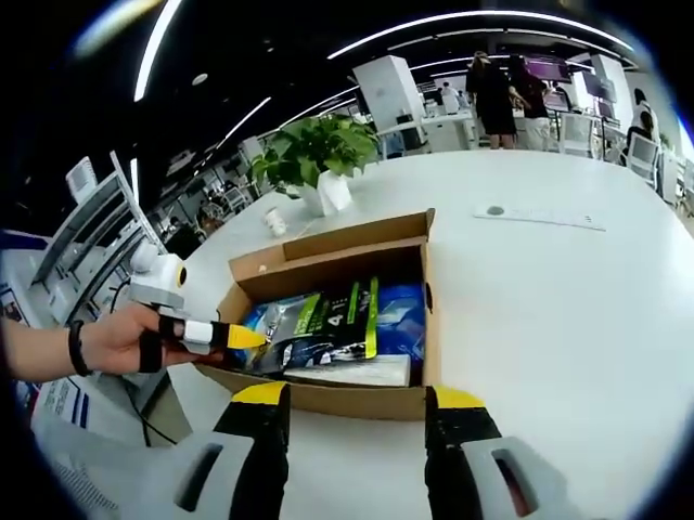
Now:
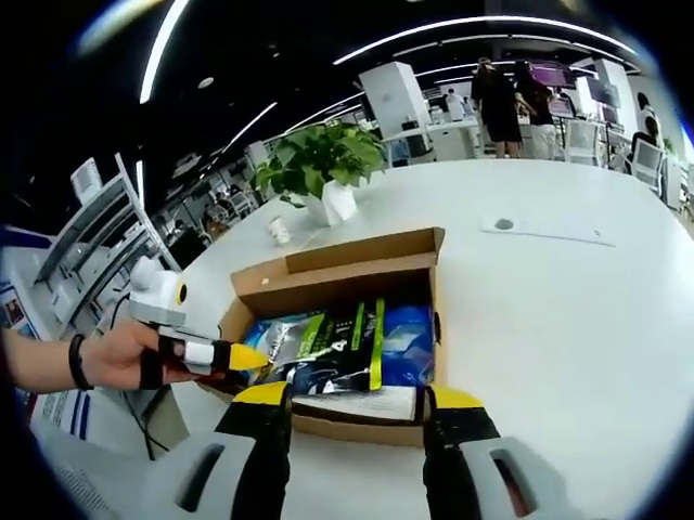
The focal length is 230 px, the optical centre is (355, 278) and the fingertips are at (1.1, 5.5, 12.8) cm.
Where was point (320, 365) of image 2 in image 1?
[316, 340]
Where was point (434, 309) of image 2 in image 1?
[423, 281]
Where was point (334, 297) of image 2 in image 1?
[329, 279]
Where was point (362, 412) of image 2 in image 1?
[359, 380]
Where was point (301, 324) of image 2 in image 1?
[298, 304]
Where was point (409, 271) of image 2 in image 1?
[401, 248]
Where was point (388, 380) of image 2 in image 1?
[383, 351]
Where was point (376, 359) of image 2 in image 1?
[371, 332]
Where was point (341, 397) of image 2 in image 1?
[337, 367]
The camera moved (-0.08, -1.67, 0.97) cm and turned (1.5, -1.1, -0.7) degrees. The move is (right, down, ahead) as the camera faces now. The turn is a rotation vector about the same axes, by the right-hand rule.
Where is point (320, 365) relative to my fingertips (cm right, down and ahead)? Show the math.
Same point in image 1: (316, 340)
Lens distortion: too large to triangulate
Depth ≈ 19.9 cm
Right of the camera ≈ -3.2 cm
Down from the camera ≈ 8.0 cm
From the fingertips = (right, down, depth) − fingertips = (-3.2, 8.0, 19.9) − (1.1, 5.5, 12.8) = (-4.3, 2.5, 7.1) cm
Is that point where the fingertips would close? no
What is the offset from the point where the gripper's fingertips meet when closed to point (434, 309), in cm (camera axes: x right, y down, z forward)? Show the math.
Same point in image 1: (423, 281)
Lens distortion: too large to triangulate
Depth ≈ 17.3 cm
Right of the camera ≈ 6.2 cm
Down from the camera ≈ 2.4 cm
From the fingertips = (right, down, depth) − fingertips = (6.2, 2.4, 17.3) − (1.1, 5.5, 12.8) = (5.1, -3.1, 4.5) cm
Is that point where the fingertips would close? no
